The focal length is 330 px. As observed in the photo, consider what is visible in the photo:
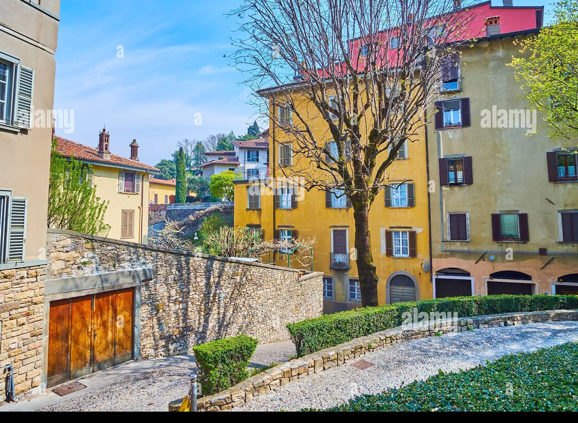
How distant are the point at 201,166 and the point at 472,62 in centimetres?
4233

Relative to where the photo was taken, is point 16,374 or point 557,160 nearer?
point 16,374

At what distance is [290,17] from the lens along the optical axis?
34.0ft

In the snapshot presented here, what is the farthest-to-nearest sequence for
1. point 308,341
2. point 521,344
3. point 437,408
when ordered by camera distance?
point 521,344 > point 308,341 > point 437,408

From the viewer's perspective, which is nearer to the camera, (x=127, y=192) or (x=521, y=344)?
(x=521, y=344)

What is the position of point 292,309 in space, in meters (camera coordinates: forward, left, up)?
(16.08, -0.15, -4.71)

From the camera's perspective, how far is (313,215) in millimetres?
22485

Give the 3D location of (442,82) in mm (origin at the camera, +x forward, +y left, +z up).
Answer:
(19871, -8962, 7544)

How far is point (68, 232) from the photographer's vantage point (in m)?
8.75

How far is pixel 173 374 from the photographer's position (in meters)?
8.76

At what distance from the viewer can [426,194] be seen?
1999 cm

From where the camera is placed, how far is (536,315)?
1296cm

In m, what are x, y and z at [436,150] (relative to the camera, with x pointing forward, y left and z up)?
(20.00, -8.63, 3.60)

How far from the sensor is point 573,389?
4984mm

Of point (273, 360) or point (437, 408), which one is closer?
point (437, 408)

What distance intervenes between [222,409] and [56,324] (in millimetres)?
5141

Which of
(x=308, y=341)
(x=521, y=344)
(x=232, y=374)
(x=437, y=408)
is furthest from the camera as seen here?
(x=521, y=344)

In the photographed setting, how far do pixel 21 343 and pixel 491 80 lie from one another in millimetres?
23705

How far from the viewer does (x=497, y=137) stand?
19.1m

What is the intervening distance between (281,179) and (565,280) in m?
16.8

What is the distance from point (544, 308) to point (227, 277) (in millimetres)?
12845

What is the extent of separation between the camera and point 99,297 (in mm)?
9073

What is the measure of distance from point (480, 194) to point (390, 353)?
45.0 ft
